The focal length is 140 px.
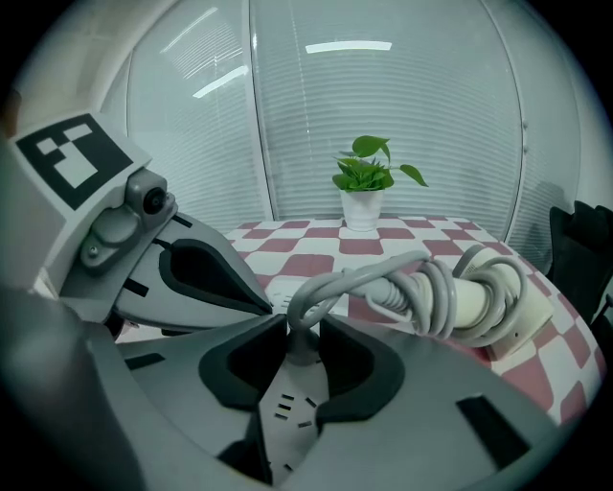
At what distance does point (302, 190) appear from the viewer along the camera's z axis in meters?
0.502

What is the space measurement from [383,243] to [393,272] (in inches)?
8.49

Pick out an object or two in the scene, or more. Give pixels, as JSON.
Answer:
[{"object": "plug", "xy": [301, 353]}]

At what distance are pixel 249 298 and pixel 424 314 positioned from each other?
13.6cm

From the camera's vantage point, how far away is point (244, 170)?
0.494 meters

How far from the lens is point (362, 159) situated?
1.042 feet

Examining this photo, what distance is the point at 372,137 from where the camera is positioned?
250 millimetres

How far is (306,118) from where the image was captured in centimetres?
38.2

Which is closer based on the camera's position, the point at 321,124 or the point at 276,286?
the point at 276,286

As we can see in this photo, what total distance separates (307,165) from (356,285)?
1.552 feet

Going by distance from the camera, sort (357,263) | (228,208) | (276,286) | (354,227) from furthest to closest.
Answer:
(228,208), (354,227), (357,263), (276,286)

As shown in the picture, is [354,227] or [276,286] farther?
[354,227]

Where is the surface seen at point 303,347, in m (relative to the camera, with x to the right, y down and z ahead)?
(-0.003, 0.076, 0.091)

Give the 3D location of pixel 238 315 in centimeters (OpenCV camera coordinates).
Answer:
(-4.6, 5.0, 8.7)

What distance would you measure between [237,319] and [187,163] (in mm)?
793

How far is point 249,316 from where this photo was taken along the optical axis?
92 mm

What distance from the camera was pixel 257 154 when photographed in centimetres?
44.4

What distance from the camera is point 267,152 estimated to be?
0.459 meters
